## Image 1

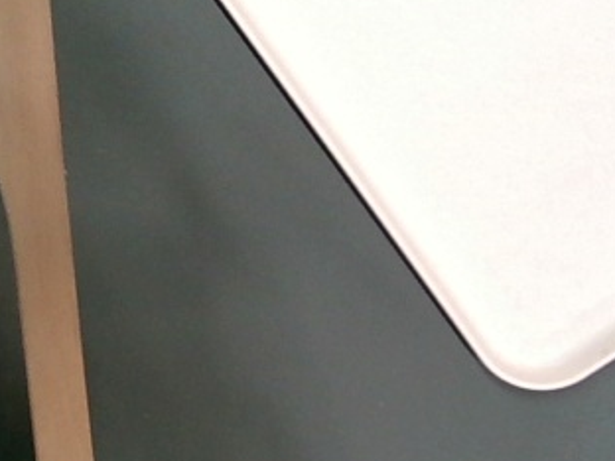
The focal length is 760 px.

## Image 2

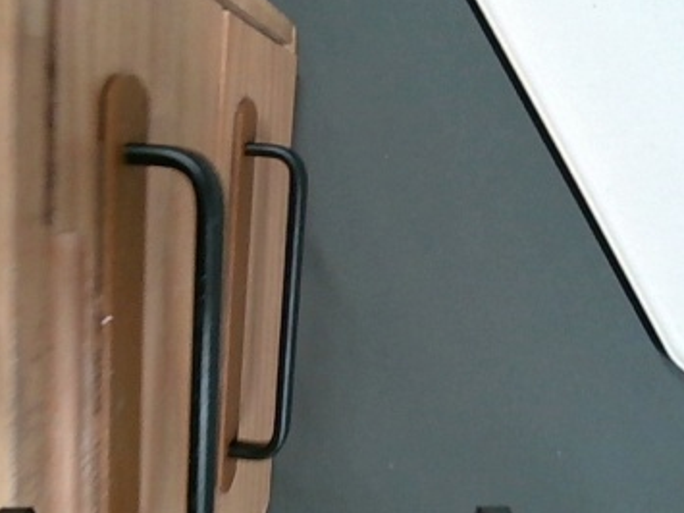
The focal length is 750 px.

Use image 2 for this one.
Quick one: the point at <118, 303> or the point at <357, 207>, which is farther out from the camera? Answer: point at <357, 207>
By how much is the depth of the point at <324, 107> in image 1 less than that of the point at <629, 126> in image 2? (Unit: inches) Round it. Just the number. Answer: 4
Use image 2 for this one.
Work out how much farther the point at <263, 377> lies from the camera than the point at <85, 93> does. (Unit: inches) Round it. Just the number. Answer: 11
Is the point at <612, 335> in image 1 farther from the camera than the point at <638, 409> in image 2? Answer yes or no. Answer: no
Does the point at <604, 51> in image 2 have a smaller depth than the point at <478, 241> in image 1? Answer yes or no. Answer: no
